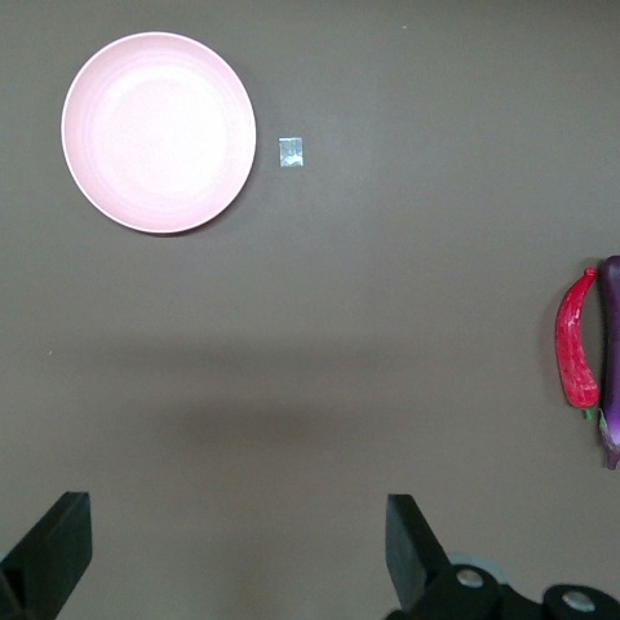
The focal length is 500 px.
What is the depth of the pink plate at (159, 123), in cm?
49.8
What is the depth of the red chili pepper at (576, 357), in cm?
57.6
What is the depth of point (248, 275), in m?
0.556
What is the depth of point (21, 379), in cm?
56.8
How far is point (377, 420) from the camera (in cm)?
58.3
